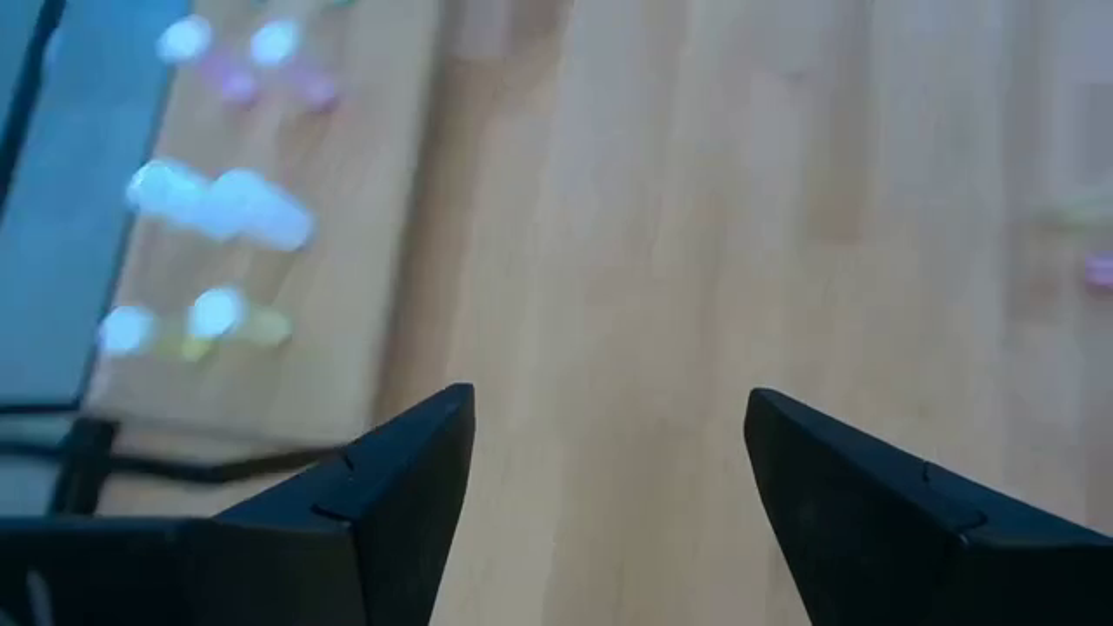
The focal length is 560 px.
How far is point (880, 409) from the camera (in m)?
0.37
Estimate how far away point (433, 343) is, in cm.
40.9
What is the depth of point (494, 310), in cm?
41.0
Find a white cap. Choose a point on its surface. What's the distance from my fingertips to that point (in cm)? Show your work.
Where the fingertips would meet: pixel (613, 416), depth ~ 11.0 cm
White cap: pixel (275, 40), depth ~ 33.7 cm
Forward = object depth - fingertip depth = 33.7 - 11.0 = 22.7 cm
Right of the fingertips ~ -18.3 cm
Down from the fingertips ~ -18.7 cm
Distance = sqrt(forward**2 + right**2 + down**2) = sqrt(22.7**2 + (-18.3)**2 + (-18.7)**2) = 34.6 cm
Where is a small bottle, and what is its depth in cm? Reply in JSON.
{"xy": [186, 37], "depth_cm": 34.6}
